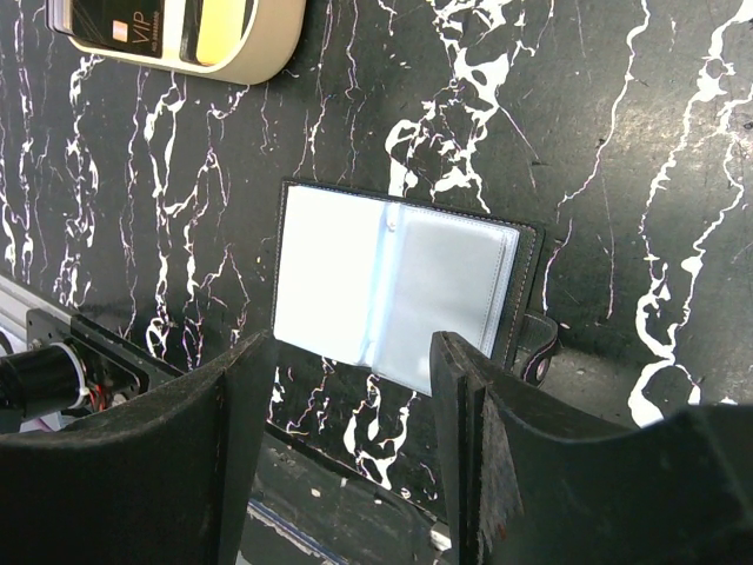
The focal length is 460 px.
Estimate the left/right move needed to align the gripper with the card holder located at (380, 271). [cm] Just about 1.1 centimetres right.
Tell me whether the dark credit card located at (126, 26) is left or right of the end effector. Should be left.
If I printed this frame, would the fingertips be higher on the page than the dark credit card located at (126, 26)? No.
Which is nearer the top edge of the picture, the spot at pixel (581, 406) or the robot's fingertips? The robot's fingertips are closer to the top edge than the spot at pixel (581, 406).
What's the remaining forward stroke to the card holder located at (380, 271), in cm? Roughly 8.9 centimetres ahead of the tips.
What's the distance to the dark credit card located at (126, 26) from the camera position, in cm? 30.3 centimetres from the camera.
